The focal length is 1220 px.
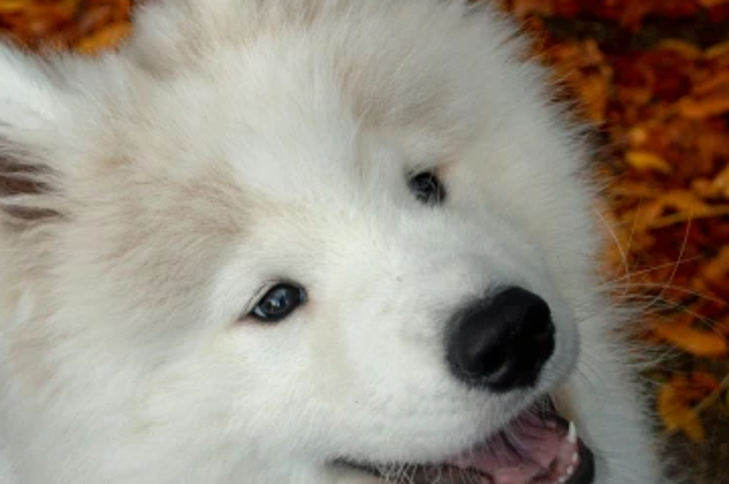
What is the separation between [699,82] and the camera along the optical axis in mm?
3205

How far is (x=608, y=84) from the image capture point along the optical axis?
321 centimetres

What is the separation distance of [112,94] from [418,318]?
0.53 metres

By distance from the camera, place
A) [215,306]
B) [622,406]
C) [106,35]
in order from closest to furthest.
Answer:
1. [215,306]
2. [622,406]
3. [106,35]

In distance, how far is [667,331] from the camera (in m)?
2.85

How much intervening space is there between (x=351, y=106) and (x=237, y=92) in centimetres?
14

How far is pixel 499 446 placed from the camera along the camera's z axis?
1.55 metres

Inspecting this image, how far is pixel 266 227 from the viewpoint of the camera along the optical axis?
147 cm

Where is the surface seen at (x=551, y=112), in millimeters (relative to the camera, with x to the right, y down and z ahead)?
(268, -184, 1793)

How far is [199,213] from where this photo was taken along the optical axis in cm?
149

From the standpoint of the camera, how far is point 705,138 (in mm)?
3119

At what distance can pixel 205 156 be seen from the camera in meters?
1.51

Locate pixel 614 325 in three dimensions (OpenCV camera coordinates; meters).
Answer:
(0.36, 0.12, 1.77)

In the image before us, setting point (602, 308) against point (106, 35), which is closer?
point (602, 308)

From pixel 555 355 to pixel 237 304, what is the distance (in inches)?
15.0

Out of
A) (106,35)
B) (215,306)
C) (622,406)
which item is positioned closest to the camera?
(215,306)

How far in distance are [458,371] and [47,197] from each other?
1.95ft

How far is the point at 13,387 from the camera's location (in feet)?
5.18

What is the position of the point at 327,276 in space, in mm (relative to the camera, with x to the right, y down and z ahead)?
(-44, 41, 1440)

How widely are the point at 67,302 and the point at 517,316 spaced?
0.58 m

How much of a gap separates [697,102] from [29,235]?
6.79 feet
